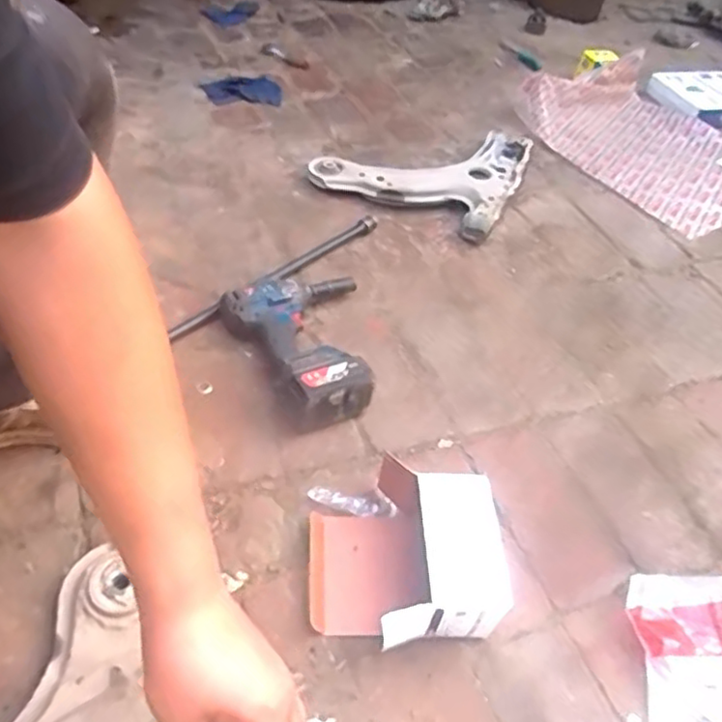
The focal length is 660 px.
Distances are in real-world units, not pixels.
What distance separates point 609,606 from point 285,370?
0.456 metres

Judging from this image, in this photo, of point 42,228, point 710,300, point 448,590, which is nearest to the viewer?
point 42,228

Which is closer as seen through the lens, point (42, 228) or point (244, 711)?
point (42, 228)

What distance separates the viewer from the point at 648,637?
0.702m

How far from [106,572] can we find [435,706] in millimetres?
349

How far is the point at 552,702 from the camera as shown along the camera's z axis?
26.67 inches

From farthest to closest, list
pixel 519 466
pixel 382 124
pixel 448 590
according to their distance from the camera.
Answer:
pixel 382 124 > pixel 519 466 > pixel 448 590

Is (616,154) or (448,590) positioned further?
(616,154)

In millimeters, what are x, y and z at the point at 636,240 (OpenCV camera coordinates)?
(504, -225, 1251)

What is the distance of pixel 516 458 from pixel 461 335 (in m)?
0.234

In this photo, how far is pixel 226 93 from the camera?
4.669ft

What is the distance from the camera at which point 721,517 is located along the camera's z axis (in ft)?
2.779

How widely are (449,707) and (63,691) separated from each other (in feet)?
1.195

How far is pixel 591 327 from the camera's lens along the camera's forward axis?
1.063 meters

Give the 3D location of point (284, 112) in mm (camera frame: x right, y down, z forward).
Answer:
(-170, -546, 1422)

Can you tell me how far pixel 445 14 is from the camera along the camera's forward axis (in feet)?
6.271

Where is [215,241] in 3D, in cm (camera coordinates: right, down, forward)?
(-24.6, -20.2, 107.9)

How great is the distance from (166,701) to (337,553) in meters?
0.378

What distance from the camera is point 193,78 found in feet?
4.798

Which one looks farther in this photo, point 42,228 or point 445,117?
point 445,117

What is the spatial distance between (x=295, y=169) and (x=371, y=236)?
0.236 metres

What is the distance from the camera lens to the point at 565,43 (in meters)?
1.841

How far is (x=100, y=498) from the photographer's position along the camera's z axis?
1.269 feet
